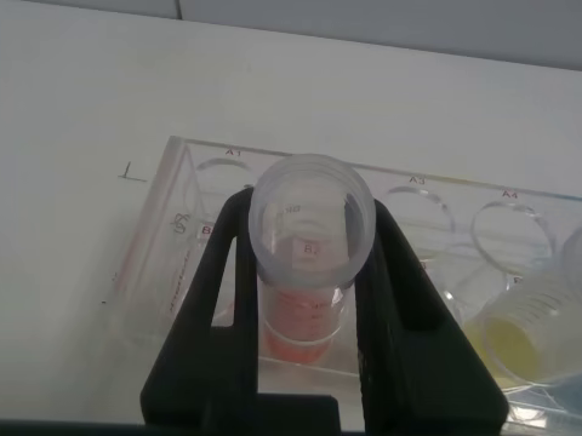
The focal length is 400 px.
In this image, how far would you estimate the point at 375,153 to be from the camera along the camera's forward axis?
0.850 ft

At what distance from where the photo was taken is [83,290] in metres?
0.207

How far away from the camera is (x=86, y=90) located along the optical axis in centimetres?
28.3

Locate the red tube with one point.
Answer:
(309, 259)

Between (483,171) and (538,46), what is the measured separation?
0.404ft

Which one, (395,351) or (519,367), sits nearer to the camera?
(395,351)

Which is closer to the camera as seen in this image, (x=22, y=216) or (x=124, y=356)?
(x=124, y=356)

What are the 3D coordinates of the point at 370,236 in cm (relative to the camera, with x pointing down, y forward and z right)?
(0.5, 9.9, 2.0)

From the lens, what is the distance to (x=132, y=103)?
277 mm

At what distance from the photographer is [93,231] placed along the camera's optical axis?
0.739ft

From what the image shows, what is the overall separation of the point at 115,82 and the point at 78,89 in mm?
28

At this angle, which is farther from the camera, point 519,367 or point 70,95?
point 70,95

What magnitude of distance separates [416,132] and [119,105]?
0.208m

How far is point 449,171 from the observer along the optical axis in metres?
0.254

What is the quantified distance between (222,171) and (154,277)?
3.15 inches

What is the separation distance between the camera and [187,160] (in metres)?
0.254

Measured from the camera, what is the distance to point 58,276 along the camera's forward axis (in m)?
0.210

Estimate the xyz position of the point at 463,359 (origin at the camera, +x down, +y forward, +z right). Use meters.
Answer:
(0.027, 0.075, 0.032)
